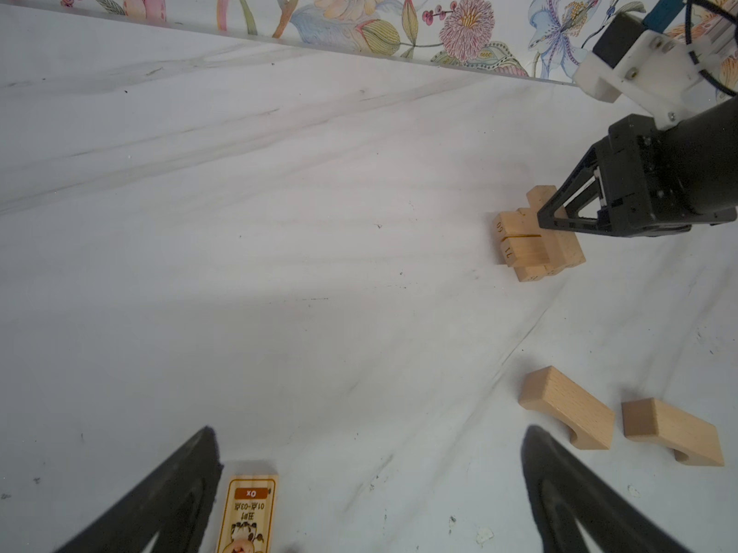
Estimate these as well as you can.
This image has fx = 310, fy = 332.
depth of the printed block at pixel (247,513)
184 millimetres
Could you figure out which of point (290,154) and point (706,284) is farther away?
point (706,284)
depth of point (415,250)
310 millimetres
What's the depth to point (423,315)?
281 millimetres
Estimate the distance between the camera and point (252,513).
184 millimetres
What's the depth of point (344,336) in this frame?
257 millimetres
